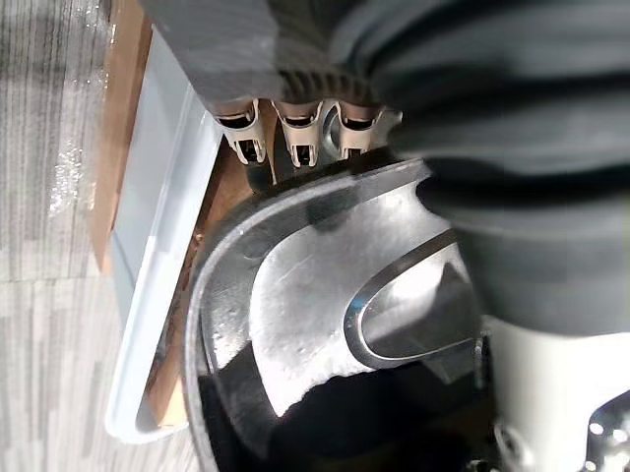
**Question:** Find the depth of the surface at (96, 316).
**Answer:** 72.7 cm

**Question:** which one closer to camera, the surface at (102, 33) or the surface at (372, 104)?
**Answer:** the surface at (372, 104)

**Question:** Report the depth value at the surface at (87, 176).
**Answer:** 54.9 cm

**Question:** How far does the camera sit from the surface at (81, 323)?
**Answer:** 70.9 cm

**Question:** distance from camera to the surface at (25, 412)?
**Answer:** 73.6 cm

**Question:** Given 17 cm, is the surface at (199, 55) nearer the camera than that? Return a boolean.
**Answer:** true

**Question:** How far would I have to move to get from the surface at (25, 412) to the surface at (199, 55) in a straight line?
**Answer:** 109.3 cm

